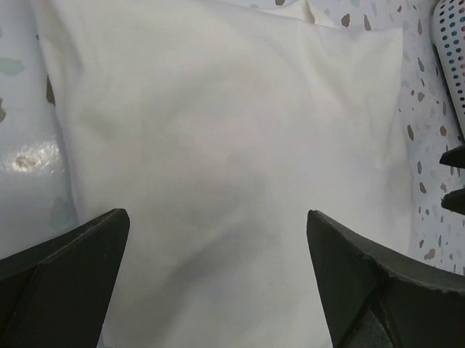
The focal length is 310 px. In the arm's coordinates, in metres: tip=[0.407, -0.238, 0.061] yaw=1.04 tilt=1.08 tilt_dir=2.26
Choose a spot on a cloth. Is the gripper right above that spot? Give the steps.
Cloth: at (217, 120)
Going straight down, the gripper lands at: (184, 215)
Gap right in the picture ≈ 0.020 m
Gap up in the picture ≈ 0.059 m
Picture right, in the arm's axes = (cos(yaw), sin(yaw)) = (cos(1.04), sin(1.04)) = (0.506, 0.862)
Picture up, in the arm's axes = (-sin(yaw), cos(yaw)) = (-0.862, 0.506)
Move = gap right × picture right + gap up × picture up = 0.020 × (0.506, 0.862) + 0.059 × (-0.862, 0.506) = (-0.041, 0.047) m
New position = tip + move = (0.407, -0.238) + (-0.041, 0.047) = (0.366, -0.191) m
Distance to move = √((-0.041)² + 0.047²) = 0.062 m
Lined up (within 0.02 m)? 0.062 ≥ 0.02, so no
